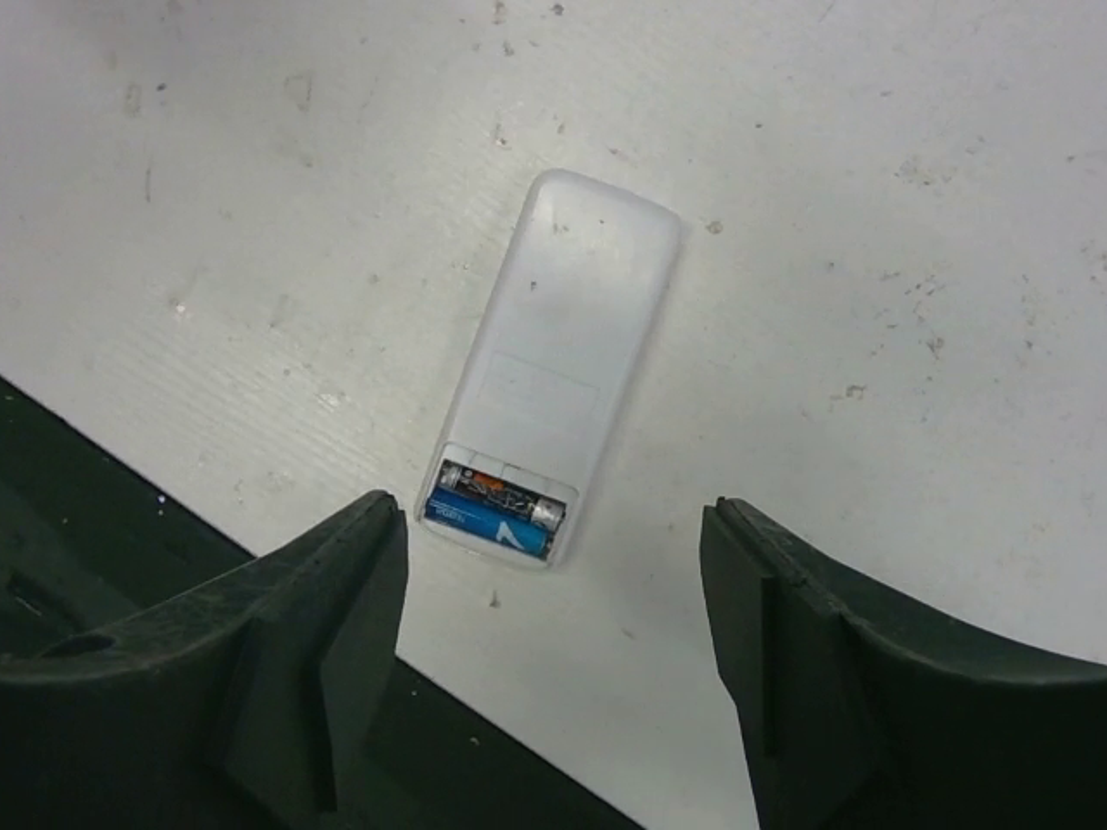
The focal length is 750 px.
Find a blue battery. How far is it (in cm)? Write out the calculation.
Pixel: (478, 519)
Edges: (428, 500), (547, 547)
Size in the image = √((547 − 428)² + (547 − 500)²) = 128 px
Actual size ≈ 4.4 cm
Distance from the camera = focal length × actual size / size in the image = 750 × 4.4 / 128 = 25.8 cm
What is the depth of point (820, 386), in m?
0.271
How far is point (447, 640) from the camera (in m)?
0.274
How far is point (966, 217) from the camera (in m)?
0.268
